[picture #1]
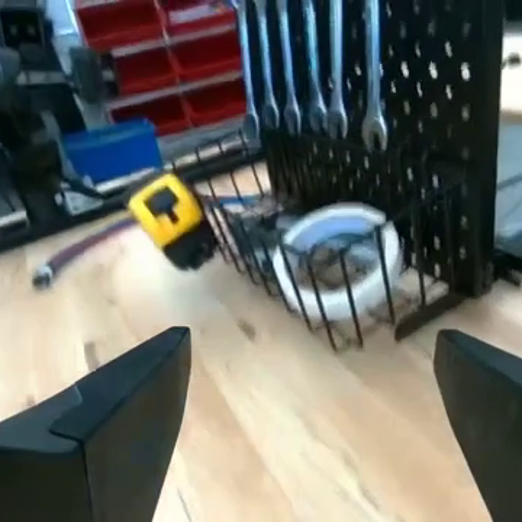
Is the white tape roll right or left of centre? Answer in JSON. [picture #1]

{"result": "right"}

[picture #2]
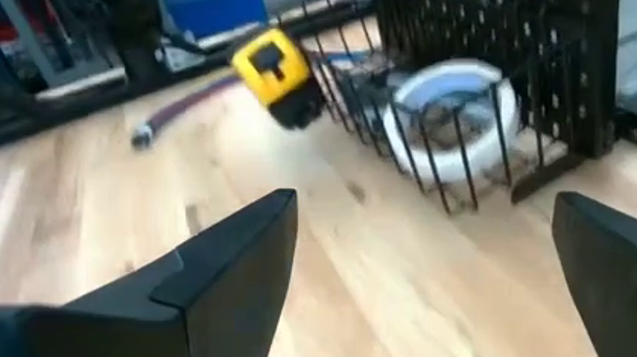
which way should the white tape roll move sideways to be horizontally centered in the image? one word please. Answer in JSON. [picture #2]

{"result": "left"}

